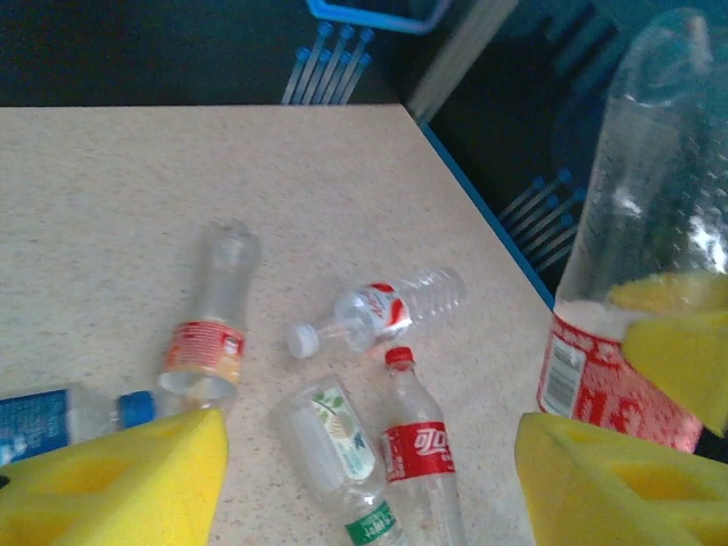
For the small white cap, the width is 3.1cm.
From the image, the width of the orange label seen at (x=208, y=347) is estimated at 5.7cm.
